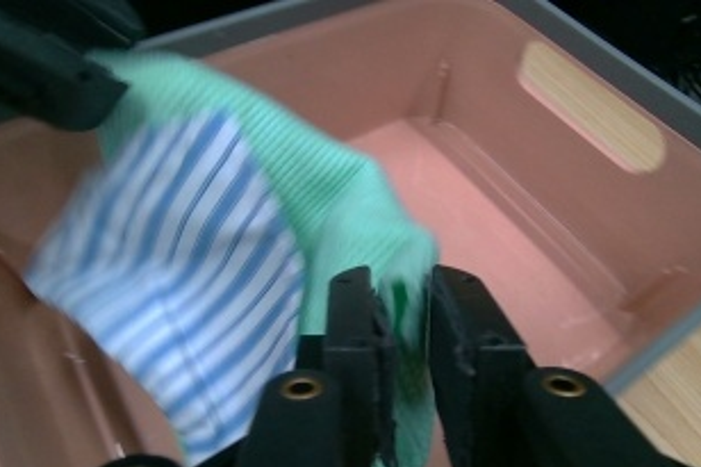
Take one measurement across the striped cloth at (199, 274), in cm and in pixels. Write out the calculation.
Actual size ≈ 5.7 cm
Endpoints: (111, 354), (277, 205)
Apparent size = √((277 − 111)² + (354 − 205)²) = 223 px
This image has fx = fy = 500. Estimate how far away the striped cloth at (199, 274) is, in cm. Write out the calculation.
Depth = focal length × actual size ÷ apparent size = 500 × 5.7 ÷ 223 = 12.8 cm
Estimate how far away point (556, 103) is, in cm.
23.5
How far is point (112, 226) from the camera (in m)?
0.140
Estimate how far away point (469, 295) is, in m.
0.091
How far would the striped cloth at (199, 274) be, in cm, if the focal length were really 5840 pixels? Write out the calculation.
Depth = focal length × actual size ÷ apparent size = 5840 × 5.7 ÷ 223 = 149.3 cm
